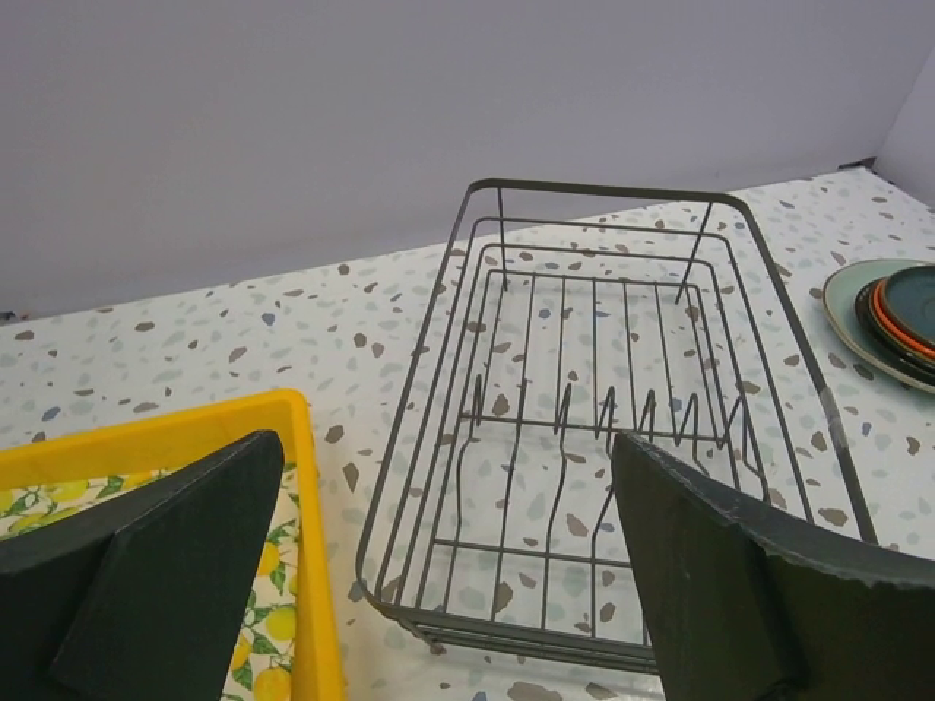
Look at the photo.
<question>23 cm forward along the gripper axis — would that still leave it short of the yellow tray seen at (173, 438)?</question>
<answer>No.</answer>
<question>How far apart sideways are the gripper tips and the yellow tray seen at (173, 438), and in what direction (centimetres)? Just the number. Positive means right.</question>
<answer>-21</answer>
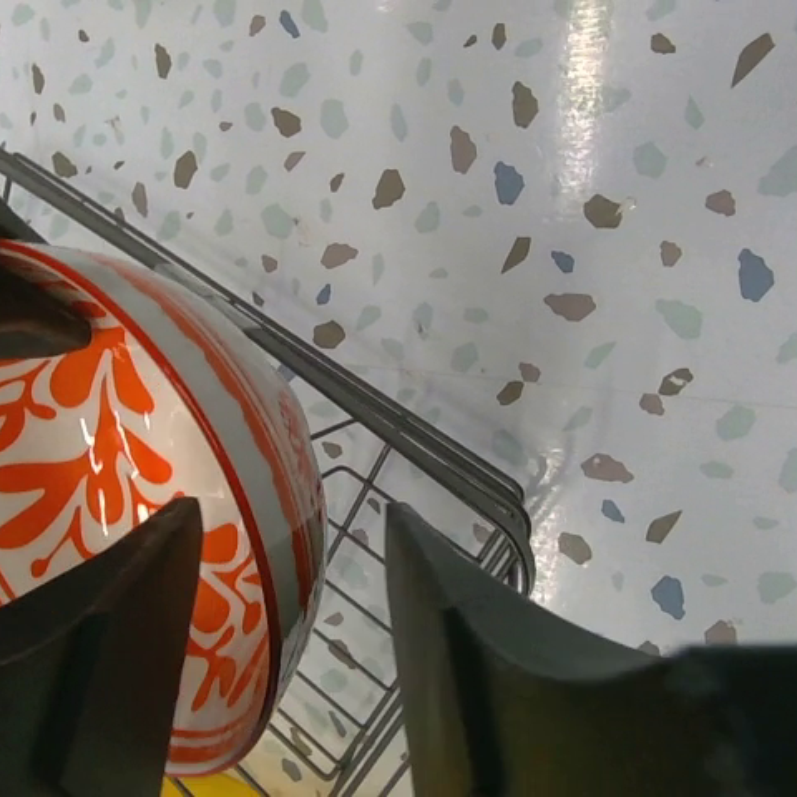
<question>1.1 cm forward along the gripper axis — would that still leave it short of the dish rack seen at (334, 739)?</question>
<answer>Yes.</answer>
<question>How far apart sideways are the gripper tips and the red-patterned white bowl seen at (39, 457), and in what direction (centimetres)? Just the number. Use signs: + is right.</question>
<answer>-7</answer>
